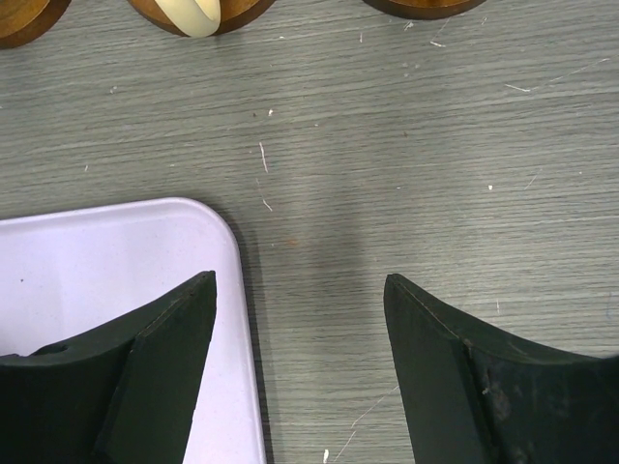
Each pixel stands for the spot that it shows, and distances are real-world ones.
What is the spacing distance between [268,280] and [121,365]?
13.8 cm

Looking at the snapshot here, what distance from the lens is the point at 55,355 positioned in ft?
0.229

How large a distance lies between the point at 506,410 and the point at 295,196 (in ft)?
0.527

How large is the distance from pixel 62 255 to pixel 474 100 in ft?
0.810

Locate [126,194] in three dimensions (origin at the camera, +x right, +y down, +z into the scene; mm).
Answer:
(-103, -24, 218)

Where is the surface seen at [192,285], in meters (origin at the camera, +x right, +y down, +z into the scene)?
(-0.037, 0.016, 0.127)

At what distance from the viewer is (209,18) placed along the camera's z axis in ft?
0.544

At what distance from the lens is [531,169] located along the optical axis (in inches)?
7.70

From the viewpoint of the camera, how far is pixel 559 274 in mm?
195

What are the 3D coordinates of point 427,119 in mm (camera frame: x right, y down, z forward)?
(65, -62, 200)

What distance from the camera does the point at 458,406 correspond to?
0.079 m

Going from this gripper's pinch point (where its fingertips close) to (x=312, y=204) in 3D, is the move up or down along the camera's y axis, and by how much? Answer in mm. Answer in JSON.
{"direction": "up", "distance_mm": 35}

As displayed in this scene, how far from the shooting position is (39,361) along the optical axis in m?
0.061

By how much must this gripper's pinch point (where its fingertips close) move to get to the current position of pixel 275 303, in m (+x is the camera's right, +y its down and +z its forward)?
(-0.014, 0.019, 0.062)

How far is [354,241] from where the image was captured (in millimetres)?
206

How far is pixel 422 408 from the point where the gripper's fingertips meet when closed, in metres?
0.065

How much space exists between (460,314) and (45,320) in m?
0.233

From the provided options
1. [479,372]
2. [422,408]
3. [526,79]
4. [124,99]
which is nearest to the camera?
[479,372]

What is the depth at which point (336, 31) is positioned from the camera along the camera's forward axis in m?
0.204

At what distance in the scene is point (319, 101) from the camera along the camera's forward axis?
206 mm

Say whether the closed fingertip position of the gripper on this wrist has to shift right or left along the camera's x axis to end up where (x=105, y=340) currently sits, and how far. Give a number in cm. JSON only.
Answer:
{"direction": "left", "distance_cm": 4.1}

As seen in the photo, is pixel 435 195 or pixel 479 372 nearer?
pixel 479 372

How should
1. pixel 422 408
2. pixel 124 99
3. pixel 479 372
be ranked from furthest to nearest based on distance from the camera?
pixel 124 99 → pixel 422 408 → pixel 479 372

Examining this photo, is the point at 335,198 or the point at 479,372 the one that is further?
the point at 335,198

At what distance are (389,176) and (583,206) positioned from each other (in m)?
0.100

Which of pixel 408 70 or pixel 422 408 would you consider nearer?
pixel 422 408
